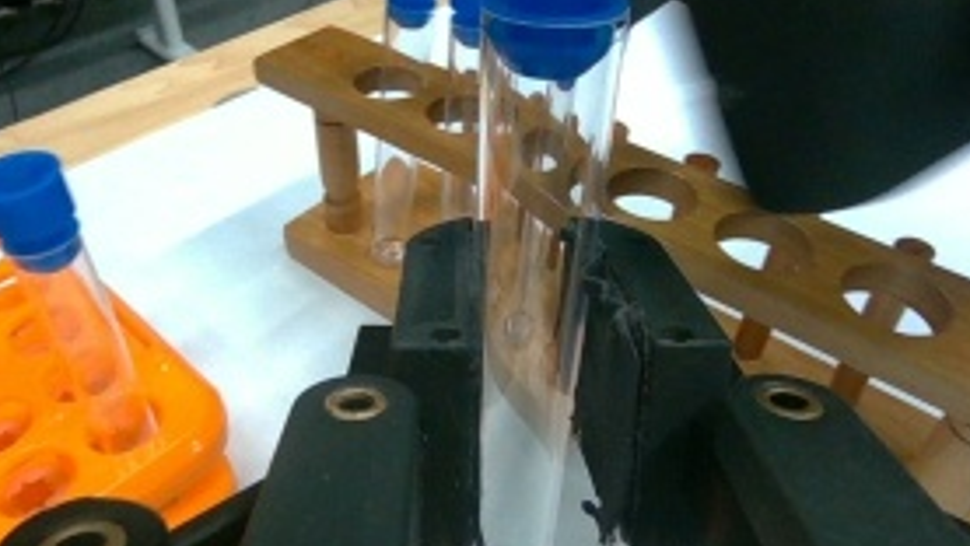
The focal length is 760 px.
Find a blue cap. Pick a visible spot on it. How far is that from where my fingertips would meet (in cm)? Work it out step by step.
Where the fingertips would meet: at (519, 310), depth: about 11.4 cm
Blue cap: at (15, 187), depth: about 13.7 cm
Forward = object depth - fingertip depth = 13.7 - 11.4 = 2.3 cm
Right of the fingertips: about -8.9 cm
Down from the fingertips: about -2.1 cm
Straight-line distance = sqrt(forward^2 + right^2 + down^2) = sqrt(2.3^2 + (-8.9)^2 + (-2.1)^2) = 9.4 cm
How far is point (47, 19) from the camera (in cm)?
193.7
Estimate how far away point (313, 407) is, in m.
0.070
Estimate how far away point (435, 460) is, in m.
0.081
